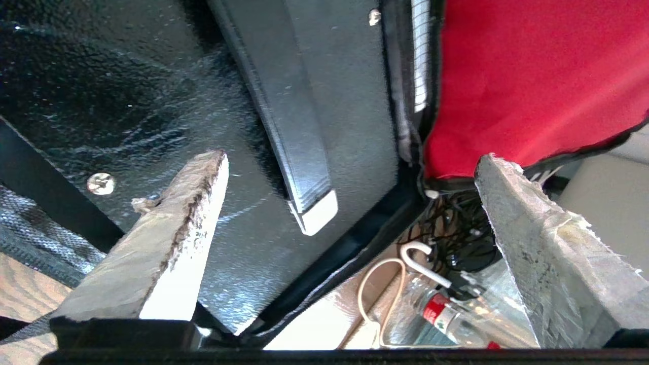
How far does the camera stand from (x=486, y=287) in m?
0.525

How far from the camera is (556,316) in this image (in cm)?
8.5

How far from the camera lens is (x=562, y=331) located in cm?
8.3

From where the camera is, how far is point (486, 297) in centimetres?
52.0

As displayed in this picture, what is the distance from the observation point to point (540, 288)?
91mm

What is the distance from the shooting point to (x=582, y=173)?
0.696 metres

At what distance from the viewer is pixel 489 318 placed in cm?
52.5

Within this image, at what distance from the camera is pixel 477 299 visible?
0.529 m
